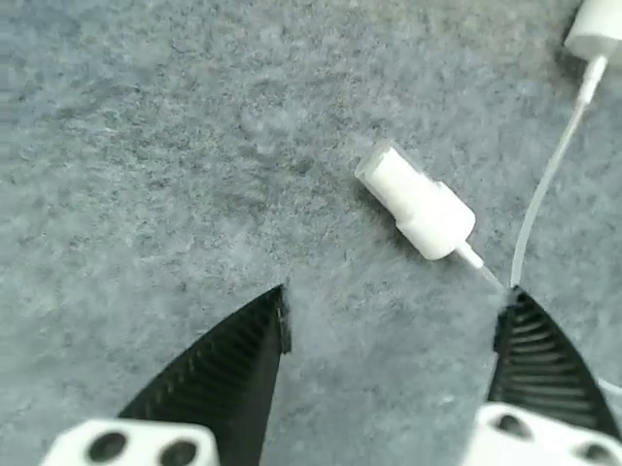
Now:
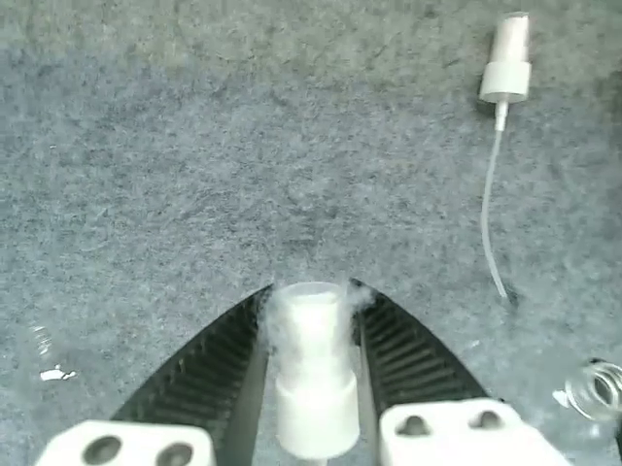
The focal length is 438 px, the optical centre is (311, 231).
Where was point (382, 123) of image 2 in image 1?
[409, 45]
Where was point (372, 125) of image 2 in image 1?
[394, 43]
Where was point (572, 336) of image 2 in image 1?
hidden
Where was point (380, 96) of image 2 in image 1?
[418, 1]
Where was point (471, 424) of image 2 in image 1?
on the gripper
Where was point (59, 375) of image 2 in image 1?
out of view
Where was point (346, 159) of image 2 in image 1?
[342, 88]
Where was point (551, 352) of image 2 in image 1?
hidden
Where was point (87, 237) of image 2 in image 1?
out of view
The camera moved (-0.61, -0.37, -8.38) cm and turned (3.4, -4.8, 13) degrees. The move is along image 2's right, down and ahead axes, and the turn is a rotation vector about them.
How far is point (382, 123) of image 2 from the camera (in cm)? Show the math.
In image 1: (409, 45)
Lens distortion: small
Corrected for the turn = (409, 45) rotated by (-3.4, 4.8, -13) degrees = (403, 51)
Disparity in y = 51 - 123 = -72 px
Pixels from centre = 51 - 231 = -180 px
Depth = (focal length * move down - pixels from centre * move ahead) / disparity = (438 * (-0.37) - (-180) * (-8.38)) / (-72) = (-162.06 - 1508.4) / (-72) = -1670.46 / (-72) = 23.2 cm
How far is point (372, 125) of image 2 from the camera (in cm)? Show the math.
In image 1: (394, 43)
Lens distortion: small
Corrected for the turn = (394, 43) rotated by (-3.4, 4.8, -13) degrees = (388, 53)
Disparity in y = 53 - 125 = -72 px
Pixels from centre = 53 - 231 = -178 px
Depth = (focal length * move down - pixels from centre * move ahead) / disparity = (438 * (-0.37) - (-178) * (-8.38)) / (-72) = (-162.06 - 1491.64) / (-72) = -1653.7 / (-72) = 23.0 cm
